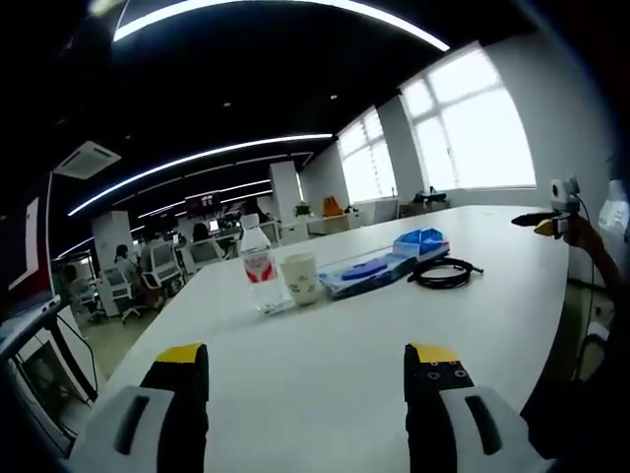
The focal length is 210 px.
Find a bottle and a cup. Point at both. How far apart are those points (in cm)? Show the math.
Bottle: at (261, 270), depth ≈ 35.0 cm
Cup: at (298, 266), depth ≈ 37.0 cm
Difference across the image ≈ 6.4 cm
Depth difference = 37.0 − 35.0 = 2.0 cm
Distance = √(difference across the image² + depth difference²) = √(6.4² + 2.0²) = 6.7 cm
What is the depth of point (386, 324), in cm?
26.3
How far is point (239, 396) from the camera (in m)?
0.17
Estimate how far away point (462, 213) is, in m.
1.10
